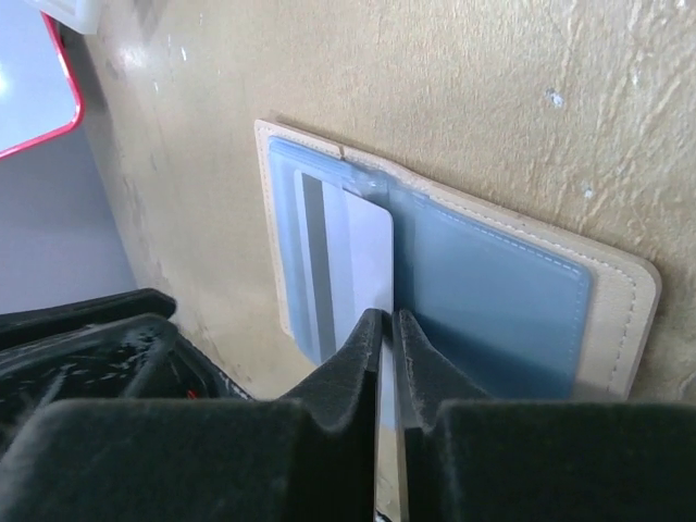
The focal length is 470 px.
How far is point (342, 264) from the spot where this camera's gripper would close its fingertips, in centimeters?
3.3

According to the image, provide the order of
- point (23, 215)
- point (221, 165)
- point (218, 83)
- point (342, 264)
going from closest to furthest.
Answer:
point (342, 264)
point (218, 83)
point (221, 165)
point (23, 215)

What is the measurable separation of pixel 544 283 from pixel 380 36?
79 millimetres

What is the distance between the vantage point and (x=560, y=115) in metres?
0.090

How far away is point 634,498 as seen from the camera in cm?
2.8

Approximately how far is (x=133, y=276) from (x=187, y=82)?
558 millimetres

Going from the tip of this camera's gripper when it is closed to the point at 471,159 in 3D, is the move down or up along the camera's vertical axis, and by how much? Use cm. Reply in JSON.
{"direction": "up", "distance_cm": 4.2}

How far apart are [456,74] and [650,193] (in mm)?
52

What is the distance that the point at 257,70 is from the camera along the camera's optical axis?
0.636 ft

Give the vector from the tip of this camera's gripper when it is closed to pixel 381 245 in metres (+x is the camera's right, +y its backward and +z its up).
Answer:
(-0.002, 0.000, 0.023)

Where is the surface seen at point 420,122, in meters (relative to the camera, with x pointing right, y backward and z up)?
(0.019, -0.124, 0.037)

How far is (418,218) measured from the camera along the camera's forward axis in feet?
0.438

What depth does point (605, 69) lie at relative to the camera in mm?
81

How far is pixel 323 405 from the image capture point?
0.075 m

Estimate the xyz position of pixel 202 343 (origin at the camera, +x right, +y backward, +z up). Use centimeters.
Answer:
(-13.3, -44.9, -7.6)

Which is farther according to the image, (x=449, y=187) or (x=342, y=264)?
(x=342, y=264)

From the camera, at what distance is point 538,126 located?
3.74 inches

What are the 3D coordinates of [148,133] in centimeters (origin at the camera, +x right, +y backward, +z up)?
(-15.1, -37.5, 9.7)

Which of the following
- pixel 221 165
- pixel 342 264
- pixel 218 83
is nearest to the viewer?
pixel 342 264

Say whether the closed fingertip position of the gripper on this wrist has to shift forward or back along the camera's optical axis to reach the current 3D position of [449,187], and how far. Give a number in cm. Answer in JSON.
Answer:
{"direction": "back", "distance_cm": 2.7}

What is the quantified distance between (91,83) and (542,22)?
53.0cm

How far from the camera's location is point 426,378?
87 mm

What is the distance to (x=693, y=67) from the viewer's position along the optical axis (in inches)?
2.72

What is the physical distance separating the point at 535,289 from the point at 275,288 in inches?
6.58

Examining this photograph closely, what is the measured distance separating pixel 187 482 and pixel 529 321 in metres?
0.094

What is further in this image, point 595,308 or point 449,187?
point 449,187

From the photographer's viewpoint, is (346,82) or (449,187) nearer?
(449,187)
